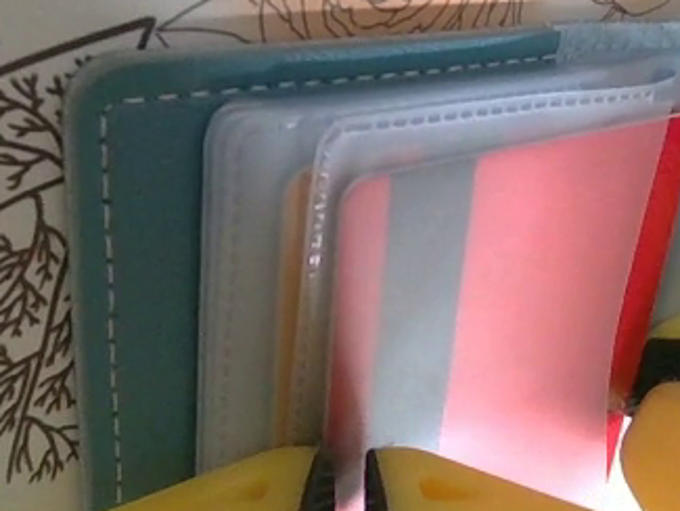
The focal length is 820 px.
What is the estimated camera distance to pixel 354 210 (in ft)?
0.259

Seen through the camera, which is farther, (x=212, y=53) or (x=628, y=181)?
(x=628, y=181)

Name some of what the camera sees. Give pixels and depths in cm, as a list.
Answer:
- red card (553, 285): 10.2 cm

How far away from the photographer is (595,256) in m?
0.105

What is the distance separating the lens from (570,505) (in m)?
0.076

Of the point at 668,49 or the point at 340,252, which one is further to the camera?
the point at 668,49

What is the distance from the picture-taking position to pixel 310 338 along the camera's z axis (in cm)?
8.4

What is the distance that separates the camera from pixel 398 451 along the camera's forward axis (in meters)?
0.089

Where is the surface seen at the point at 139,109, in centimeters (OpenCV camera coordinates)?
(-1.7, -1.3, 7.0)

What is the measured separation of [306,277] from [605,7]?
0.183 ft

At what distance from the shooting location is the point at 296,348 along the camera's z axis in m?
0.084

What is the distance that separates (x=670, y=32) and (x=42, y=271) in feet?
0.279

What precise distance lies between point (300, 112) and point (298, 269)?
0.016 m

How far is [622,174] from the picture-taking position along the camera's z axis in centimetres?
10.1

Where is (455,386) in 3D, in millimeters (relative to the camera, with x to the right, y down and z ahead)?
(14, 16, 100)

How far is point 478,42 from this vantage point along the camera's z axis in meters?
0.088

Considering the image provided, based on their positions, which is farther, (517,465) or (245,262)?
(517,465)

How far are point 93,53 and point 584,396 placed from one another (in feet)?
0.274
